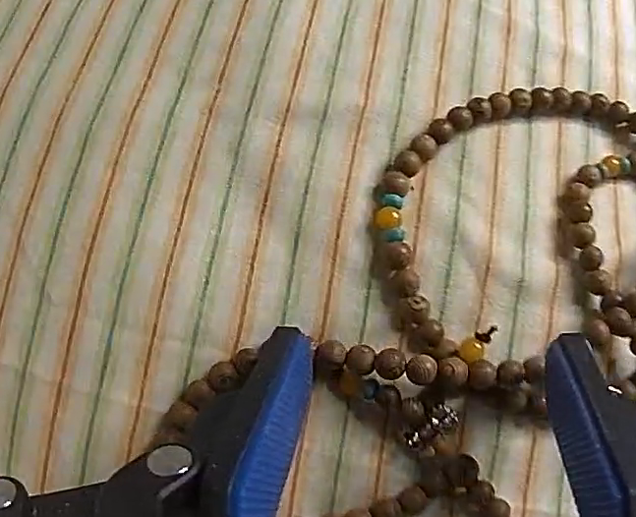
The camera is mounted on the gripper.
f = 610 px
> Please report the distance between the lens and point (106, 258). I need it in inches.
5.2 inches
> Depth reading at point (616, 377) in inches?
5.4 inches
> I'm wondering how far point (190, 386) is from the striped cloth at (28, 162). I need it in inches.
2.6 inches
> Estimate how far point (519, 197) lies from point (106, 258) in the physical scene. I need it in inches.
4.0 inches
